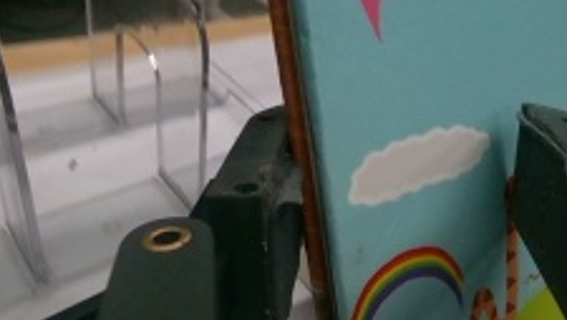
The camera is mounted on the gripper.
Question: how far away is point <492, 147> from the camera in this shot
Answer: about 9.9 cm

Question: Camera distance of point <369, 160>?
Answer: about 8.5 cm

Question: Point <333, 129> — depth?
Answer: about 8.1 cm

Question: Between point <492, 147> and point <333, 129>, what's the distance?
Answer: about 3.6 cm

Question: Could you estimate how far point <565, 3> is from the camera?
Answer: about 11.0 cm

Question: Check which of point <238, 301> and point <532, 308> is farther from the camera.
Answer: point <532, 308>

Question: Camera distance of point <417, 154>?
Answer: about 8.9 cm

